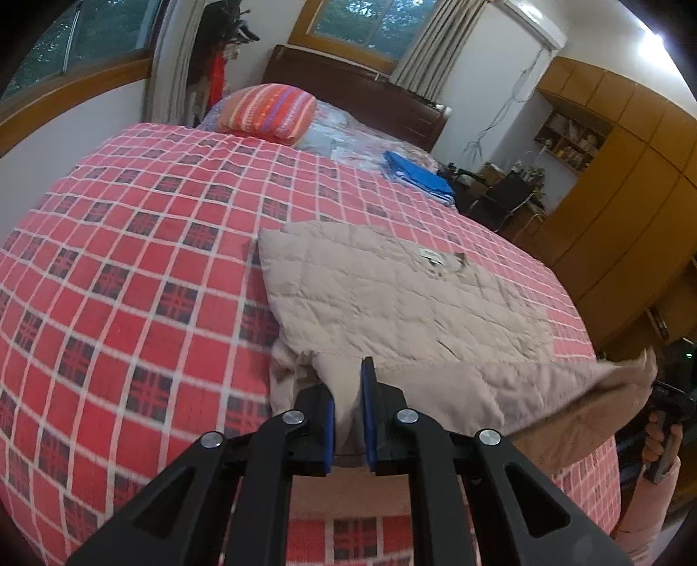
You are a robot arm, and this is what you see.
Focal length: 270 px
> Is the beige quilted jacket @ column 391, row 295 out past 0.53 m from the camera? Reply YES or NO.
NO
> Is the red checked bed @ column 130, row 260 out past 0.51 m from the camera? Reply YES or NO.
NO
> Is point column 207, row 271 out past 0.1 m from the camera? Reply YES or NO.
YES
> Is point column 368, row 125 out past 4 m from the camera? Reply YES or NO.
NO
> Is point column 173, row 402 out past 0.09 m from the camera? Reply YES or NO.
YES
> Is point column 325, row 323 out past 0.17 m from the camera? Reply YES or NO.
YES
